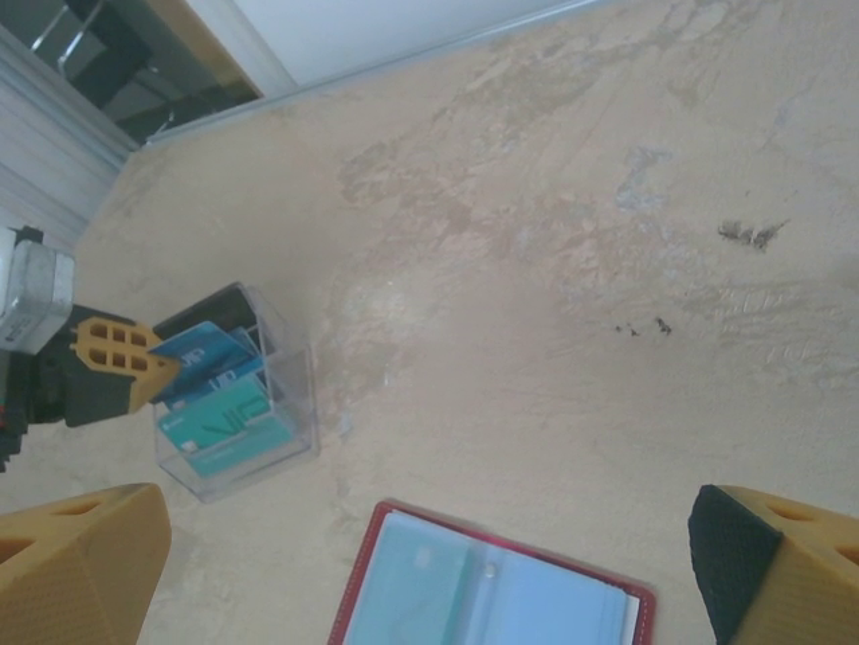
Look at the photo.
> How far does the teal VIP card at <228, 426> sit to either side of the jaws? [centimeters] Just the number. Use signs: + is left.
14.3
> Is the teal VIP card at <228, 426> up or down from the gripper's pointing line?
down
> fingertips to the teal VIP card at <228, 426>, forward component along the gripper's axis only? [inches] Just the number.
9.0
